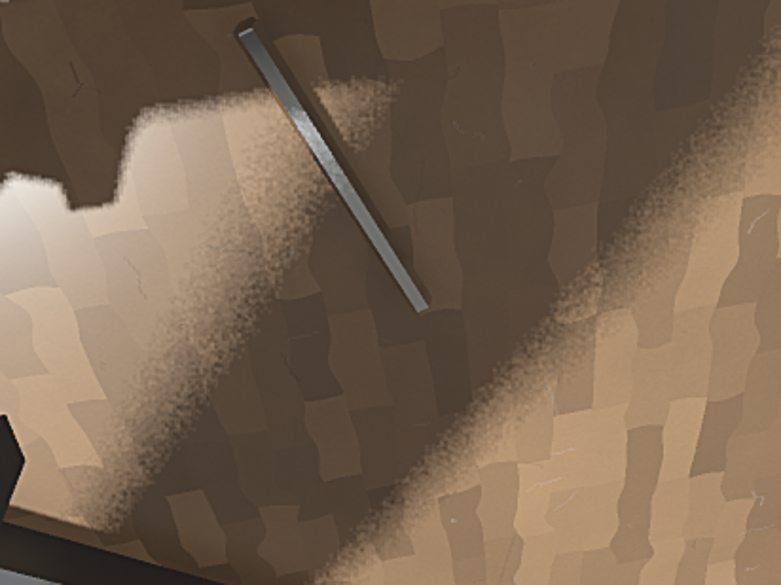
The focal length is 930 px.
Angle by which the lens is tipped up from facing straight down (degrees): 44°
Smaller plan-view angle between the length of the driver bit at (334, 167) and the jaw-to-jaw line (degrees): 66°
